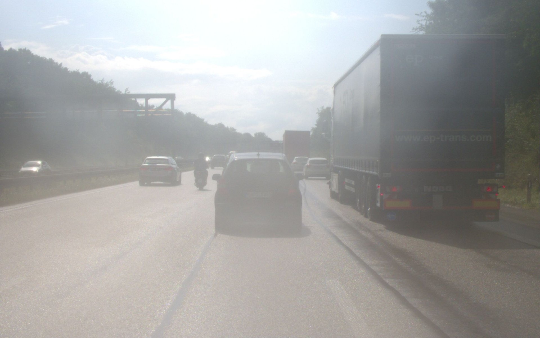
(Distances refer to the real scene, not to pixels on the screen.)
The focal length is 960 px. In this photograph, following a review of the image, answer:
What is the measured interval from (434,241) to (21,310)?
31.1ft

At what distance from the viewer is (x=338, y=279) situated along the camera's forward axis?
11.7 m

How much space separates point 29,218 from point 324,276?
1185 cm

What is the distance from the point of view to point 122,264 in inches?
516

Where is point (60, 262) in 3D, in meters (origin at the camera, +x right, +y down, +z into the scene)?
(-2.91, 1.35, 13.50)

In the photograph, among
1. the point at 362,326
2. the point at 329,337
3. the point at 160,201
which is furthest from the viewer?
the point at 160,201

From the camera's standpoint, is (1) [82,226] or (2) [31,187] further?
(2) [31,187]

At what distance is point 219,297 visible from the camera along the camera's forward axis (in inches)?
403

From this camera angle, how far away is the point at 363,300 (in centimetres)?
999

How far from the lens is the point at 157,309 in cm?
945

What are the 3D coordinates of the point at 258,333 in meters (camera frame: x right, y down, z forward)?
(-0.09, 1.43, 8.29)

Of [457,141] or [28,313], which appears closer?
[28,313]

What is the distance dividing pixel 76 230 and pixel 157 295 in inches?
351

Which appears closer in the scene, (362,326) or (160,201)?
(362,326)

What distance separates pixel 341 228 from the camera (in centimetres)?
1966

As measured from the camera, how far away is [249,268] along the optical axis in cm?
1299

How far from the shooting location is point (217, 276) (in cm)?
1206

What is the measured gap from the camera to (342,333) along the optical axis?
8211 millimetres

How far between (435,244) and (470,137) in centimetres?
363

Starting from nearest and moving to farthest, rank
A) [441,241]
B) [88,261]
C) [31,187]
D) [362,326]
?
[362,326]
[88,261]
[441,241]
[31,187]

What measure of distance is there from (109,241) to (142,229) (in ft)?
9.70

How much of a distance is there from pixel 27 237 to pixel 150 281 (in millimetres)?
6209

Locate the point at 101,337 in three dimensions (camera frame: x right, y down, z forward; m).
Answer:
(-1.41, 1.43, 8.11)
